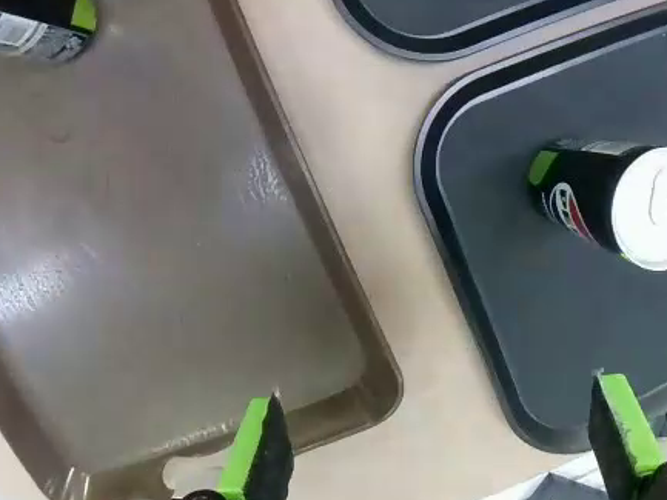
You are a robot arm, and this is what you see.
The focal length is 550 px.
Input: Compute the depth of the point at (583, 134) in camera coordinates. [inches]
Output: 12.1
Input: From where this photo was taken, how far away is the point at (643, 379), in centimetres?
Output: 34.5
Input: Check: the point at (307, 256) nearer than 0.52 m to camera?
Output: yes
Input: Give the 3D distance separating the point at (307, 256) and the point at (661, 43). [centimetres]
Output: 26.1
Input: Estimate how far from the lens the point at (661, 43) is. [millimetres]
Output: 291
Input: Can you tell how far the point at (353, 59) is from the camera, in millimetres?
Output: 305
